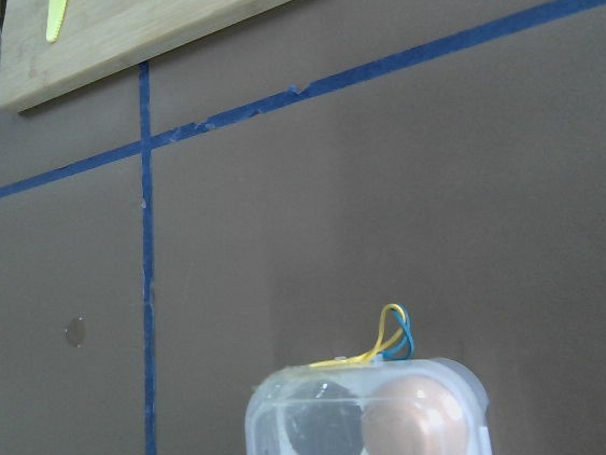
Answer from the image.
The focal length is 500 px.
Seen from the camera, of the spot at pixel (358, 345) and the spot at pixel (66, 108) the further one is the spot at pixel (66, 108).
In this image, the depth of the spot at pixel (216, 84) is roughly 346 mm.
The depth at the spot at pixel (295, 51) is 318 mm.
The image puts the spot at pixel (522, 454) at a depth of 231 mm.
Measured from the camera, the spot at pixel (93, 82) is 411 mm away.
